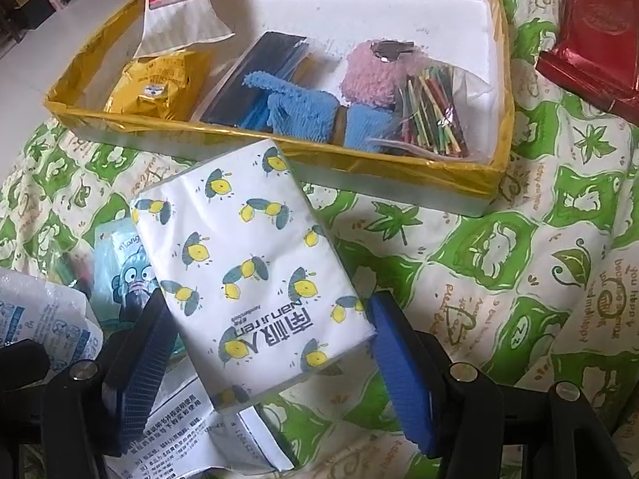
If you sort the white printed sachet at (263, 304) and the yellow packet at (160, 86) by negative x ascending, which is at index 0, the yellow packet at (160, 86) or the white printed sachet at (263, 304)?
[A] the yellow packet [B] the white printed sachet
[B] the white printed sachet
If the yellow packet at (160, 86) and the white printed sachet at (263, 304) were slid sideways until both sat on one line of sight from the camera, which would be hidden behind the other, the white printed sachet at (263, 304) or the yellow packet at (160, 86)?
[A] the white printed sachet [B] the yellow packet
[B] the yellow packet
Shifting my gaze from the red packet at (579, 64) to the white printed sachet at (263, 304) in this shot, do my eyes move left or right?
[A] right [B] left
[B] left
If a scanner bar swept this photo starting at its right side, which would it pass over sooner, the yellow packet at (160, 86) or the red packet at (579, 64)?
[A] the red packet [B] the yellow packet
[A] the red packet
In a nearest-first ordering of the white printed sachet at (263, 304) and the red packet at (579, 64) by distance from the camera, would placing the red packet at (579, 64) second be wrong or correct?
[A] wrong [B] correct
[B] correct
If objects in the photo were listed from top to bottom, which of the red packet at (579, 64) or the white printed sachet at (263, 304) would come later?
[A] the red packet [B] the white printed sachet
[B] the white printed sachet
